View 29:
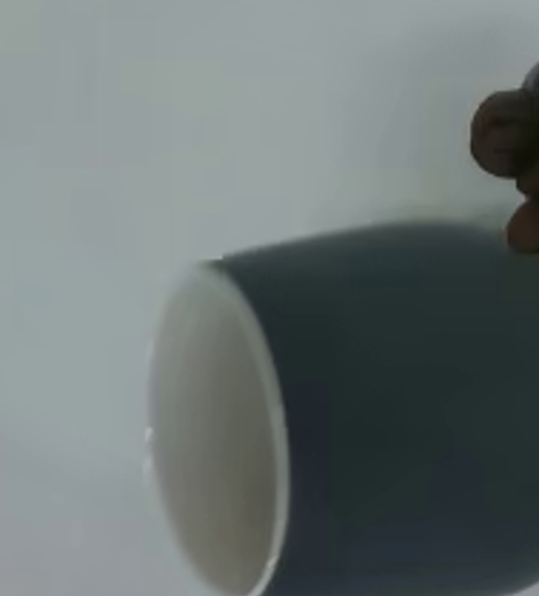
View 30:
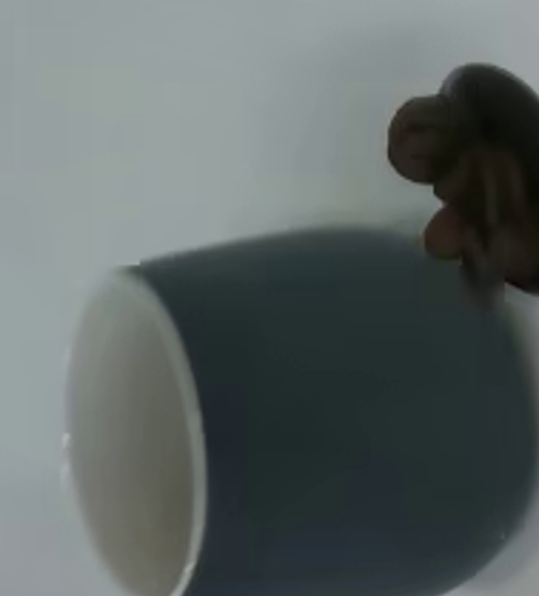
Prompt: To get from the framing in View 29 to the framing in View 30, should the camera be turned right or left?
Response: right

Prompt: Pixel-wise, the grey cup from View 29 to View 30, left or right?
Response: left

